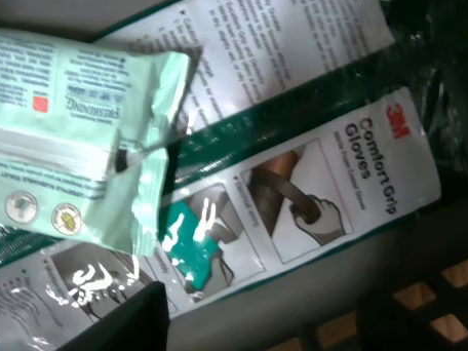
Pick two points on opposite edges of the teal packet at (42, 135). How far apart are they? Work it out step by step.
Physical size: about 7.4 cm
Edges: (27, 229), (59, 39)
Apparent size = sqrt((59 - 27)^2 + (229 - 39)^2) = 193 px
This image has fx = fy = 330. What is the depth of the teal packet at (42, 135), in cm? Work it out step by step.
Distance = focal length * physical size / apparent size = 330 * 7.4 / 193 = 12.7 cm
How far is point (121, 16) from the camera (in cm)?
13.8
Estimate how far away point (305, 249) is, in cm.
16.5
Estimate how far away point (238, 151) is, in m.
0.148
